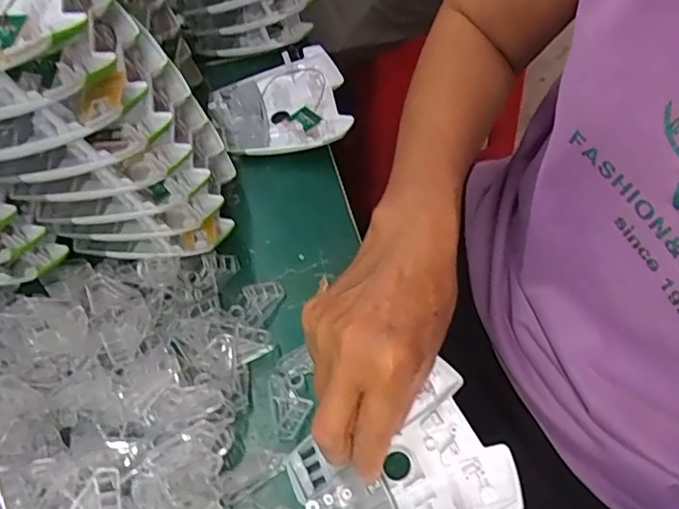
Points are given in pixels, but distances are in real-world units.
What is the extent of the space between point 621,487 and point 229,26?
0.477m

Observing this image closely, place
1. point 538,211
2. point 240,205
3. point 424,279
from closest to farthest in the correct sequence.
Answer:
point 424,279, point 538,211, point 240,205

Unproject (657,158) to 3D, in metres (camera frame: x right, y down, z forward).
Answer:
(0.154, -0.047, 0.268)

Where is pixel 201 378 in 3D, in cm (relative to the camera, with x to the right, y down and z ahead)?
(-7.9, 7.1, 32.5)

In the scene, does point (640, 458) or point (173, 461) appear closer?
point (173, 461)

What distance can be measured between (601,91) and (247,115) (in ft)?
0.910

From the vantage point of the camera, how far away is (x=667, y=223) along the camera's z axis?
0.911 feet

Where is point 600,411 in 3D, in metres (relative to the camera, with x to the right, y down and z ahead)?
(0.183, 0.110, 0.389)

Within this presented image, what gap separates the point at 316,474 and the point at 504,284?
211 mm

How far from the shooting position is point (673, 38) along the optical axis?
240mm

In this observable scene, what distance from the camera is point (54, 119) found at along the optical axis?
0.913 ft

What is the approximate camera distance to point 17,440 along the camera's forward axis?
31.2 centimetres

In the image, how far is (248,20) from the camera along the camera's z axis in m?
0.482

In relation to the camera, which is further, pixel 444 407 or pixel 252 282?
pixel 252 282

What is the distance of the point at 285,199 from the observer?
0.433 m

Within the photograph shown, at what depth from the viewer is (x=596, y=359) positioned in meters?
0.376

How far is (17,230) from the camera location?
373mm

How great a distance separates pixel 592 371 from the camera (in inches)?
15.07

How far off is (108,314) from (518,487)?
0.260m

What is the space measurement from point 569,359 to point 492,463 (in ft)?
0.407

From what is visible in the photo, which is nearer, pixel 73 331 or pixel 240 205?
pixel 73 331

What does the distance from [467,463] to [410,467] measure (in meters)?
0.032

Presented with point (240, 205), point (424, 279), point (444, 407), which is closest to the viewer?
point (424, 279)
